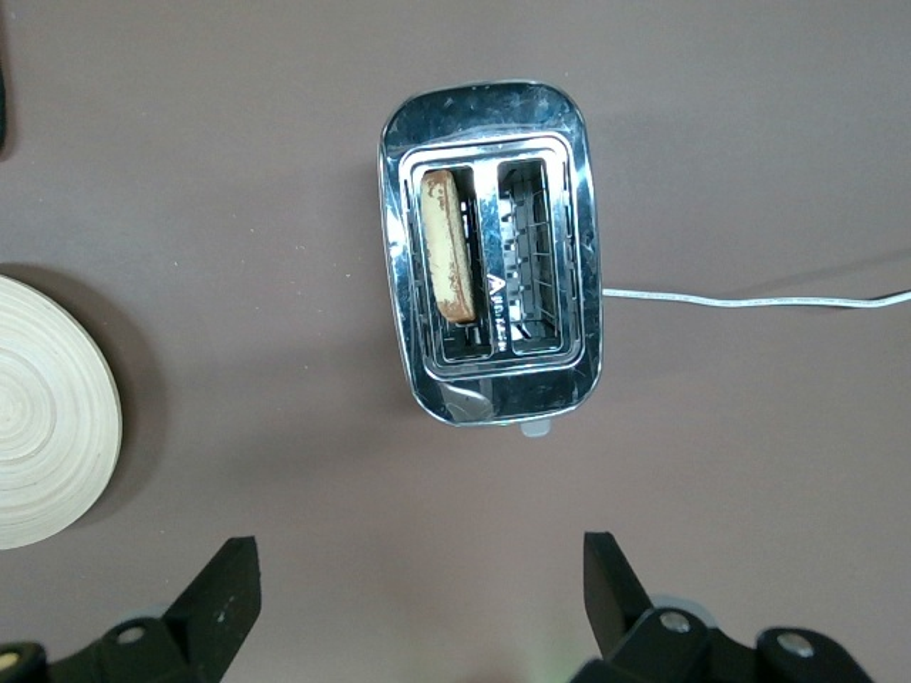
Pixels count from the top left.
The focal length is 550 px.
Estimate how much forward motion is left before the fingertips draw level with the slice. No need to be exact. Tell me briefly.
About 248 mm along the axis.
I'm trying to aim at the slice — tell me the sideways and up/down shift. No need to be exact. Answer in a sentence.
It needs 5 mm right and 102 mm up.
